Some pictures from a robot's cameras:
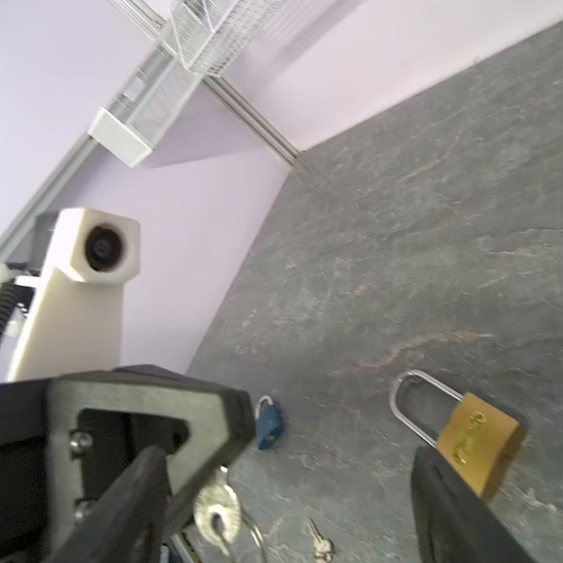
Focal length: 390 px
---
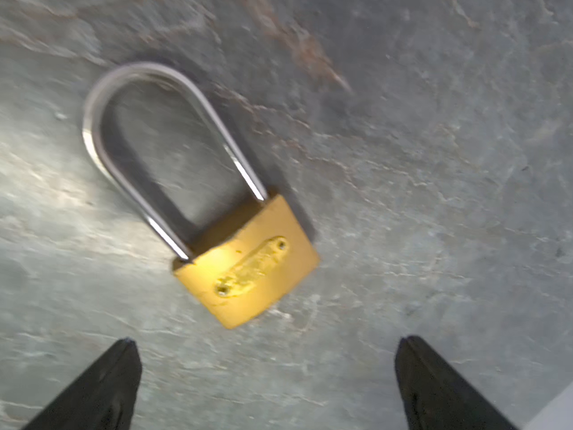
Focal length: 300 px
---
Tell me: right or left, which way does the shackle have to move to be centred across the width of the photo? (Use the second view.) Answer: right
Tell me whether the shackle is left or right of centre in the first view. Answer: right
